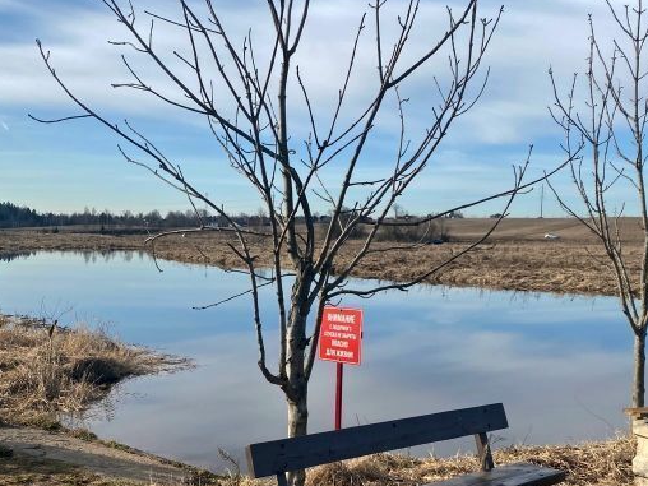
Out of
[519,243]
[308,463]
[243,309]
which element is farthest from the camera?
[519,243]

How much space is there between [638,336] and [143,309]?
2025cm

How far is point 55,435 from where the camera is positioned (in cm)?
841

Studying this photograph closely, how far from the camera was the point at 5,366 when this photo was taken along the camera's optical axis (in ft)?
41.6

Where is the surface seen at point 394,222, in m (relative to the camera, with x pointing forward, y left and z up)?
(4.06, -0.38, 0.11)

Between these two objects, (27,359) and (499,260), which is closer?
(27,359)

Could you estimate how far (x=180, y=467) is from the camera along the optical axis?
7.60 metres

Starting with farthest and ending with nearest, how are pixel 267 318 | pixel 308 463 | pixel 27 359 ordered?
1. pixel 267 318
2. pixel 27 359
3. pixel 308 463

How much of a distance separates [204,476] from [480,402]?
5.45 m

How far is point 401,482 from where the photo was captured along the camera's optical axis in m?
5.49

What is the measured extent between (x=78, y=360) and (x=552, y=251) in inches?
1731

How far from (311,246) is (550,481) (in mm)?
1817

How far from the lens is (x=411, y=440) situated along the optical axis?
3.99 meters

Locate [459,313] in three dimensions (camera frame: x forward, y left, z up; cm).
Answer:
(2298, -411, -213)

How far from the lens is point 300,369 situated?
4.06m

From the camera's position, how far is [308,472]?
5522 millimetres

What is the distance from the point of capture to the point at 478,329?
19.3m

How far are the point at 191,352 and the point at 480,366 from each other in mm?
6124

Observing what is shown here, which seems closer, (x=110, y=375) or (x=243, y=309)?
(x=110, y=375)

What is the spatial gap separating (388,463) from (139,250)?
63.7m

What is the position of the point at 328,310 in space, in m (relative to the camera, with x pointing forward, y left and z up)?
(6.76, -0.04, -0.60)

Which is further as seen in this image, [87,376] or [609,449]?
[87,376]

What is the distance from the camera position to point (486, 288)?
103 feet
